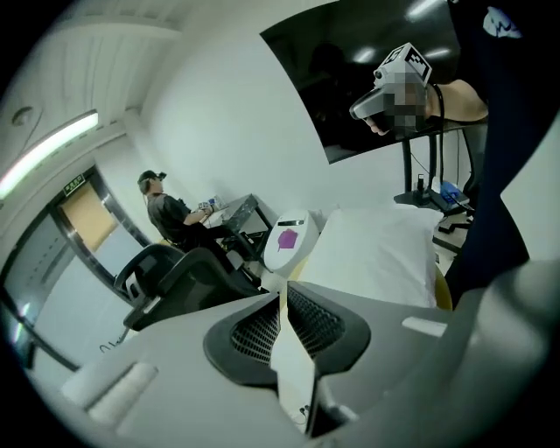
the surface at <252, 250> distance to camera: 131 cm
the surface at <368, 218> distance to camera: 35 cm
the surface at <220, 266> distance to camera: 48 cm
the surface at <262, 220> distance to camera: 158 cm
the surface at <291, 144> distance to camera: 98 cm
the surface at <178, 190> distance to camera: 160 cm
